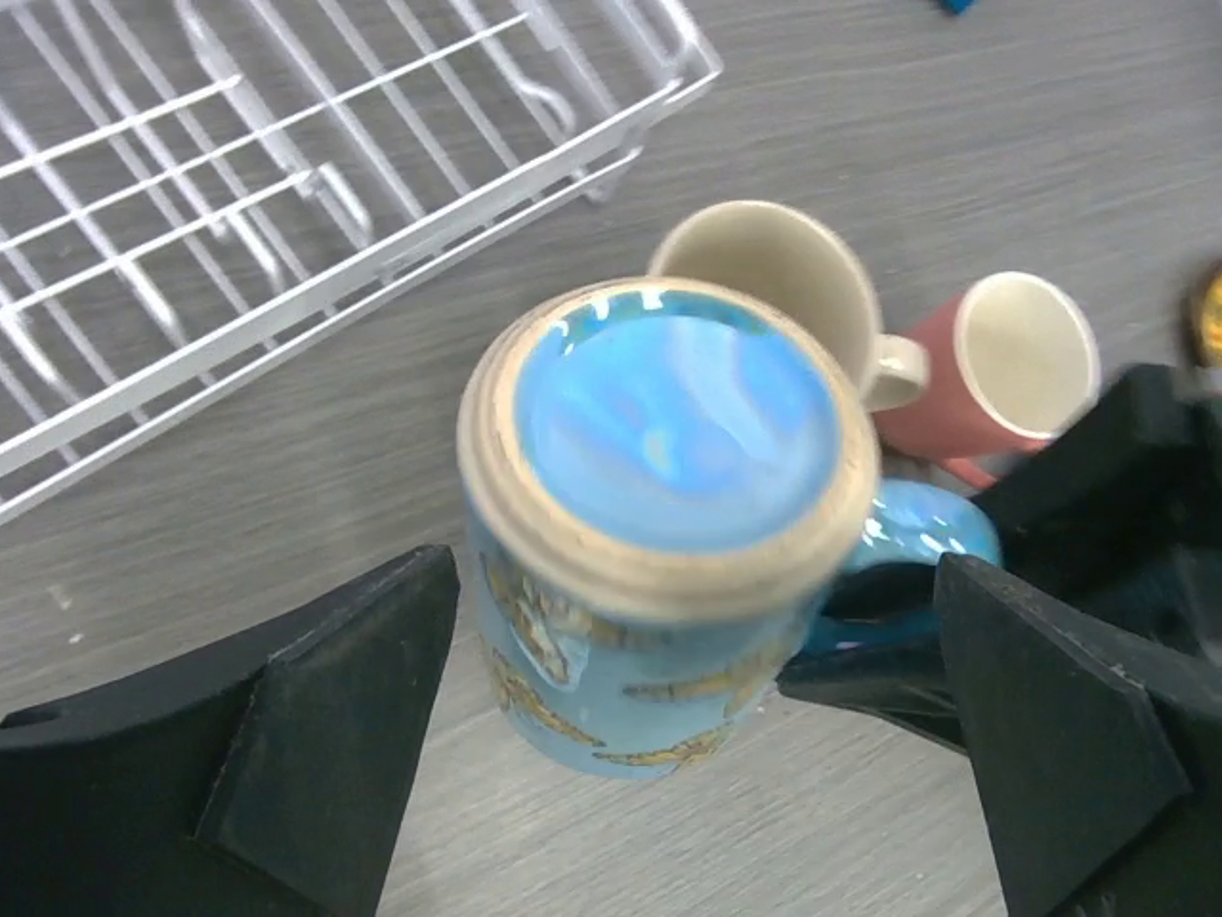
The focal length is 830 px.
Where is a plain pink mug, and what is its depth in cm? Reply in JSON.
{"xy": [1007, 339], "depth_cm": 42.8}
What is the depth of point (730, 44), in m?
0.486
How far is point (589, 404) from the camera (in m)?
0.141
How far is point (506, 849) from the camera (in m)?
0.363
